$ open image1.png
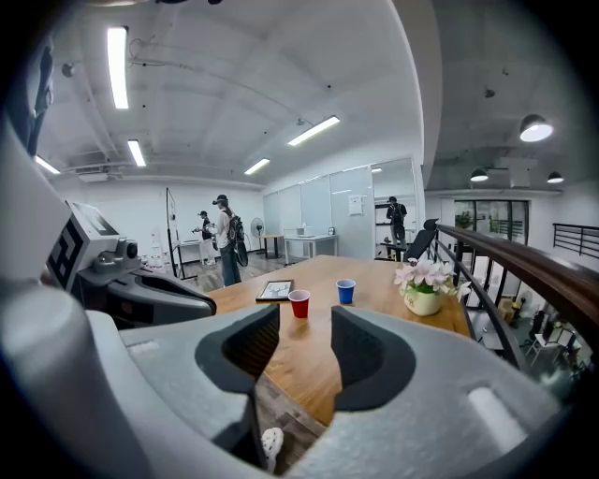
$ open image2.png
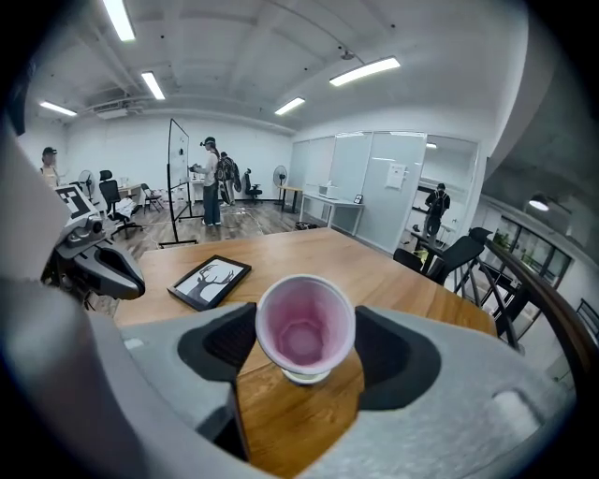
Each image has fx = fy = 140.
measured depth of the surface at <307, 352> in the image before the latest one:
1ft
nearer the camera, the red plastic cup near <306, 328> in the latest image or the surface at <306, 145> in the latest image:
The red plastic cup near <306, 328> in the latest image
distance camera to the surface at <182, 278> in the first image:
8ft
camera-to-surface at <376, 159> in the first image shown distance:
9ft
